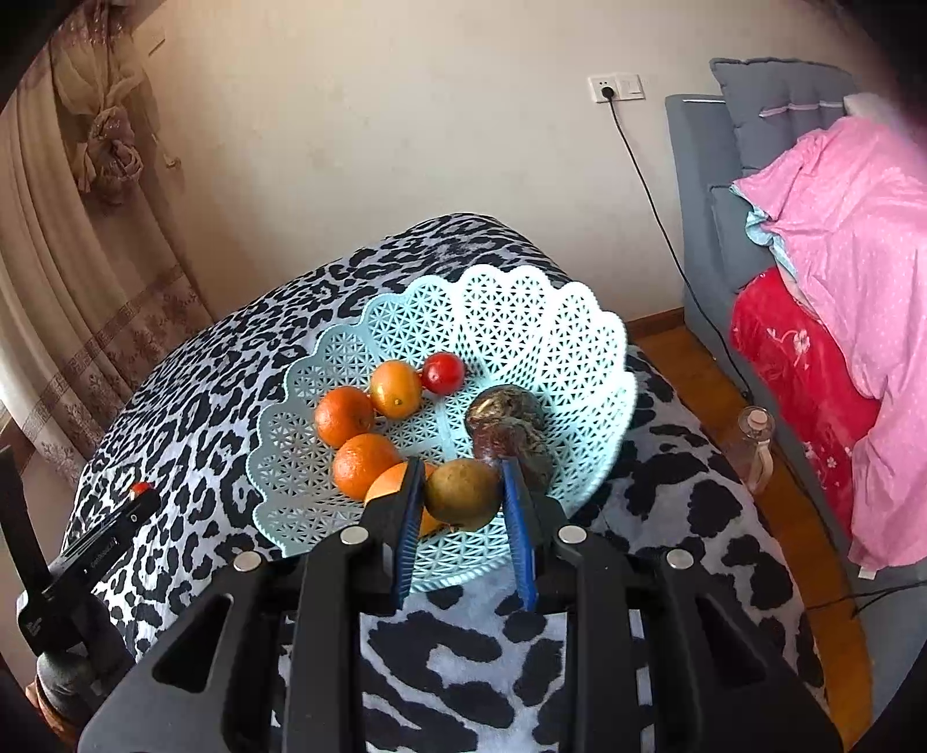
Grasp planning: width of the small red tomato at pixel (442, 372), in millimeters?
28
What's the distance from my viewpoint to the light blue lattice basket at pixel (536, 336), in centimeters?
22.5
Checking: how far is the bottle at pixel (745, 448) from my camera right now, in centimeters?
63.9
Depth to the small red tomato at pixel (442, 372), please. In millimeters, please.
230
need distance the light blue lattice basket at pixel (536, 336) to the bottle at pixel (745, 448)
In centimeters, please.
78.3
